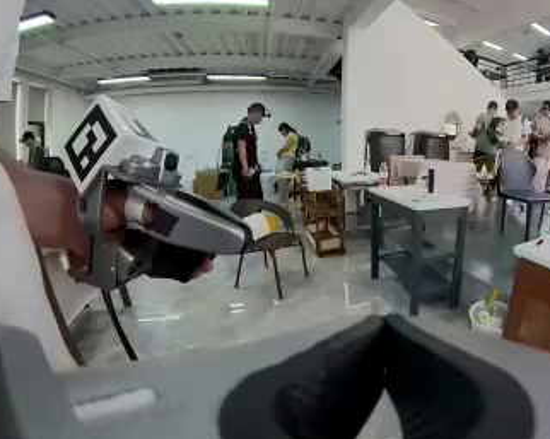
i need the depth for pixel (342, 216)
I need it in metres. 2.649 m
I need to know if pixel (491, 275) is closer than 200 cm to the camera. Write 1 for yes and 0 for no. 1
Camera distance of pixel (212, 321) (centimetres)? 187.4 cm
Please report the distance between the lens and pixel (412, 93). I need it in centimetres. 340.6 cm
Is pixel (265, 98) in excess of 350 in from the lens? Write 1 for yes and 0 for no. 0
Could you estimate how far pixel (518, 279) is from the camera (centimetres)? 60.6 cm
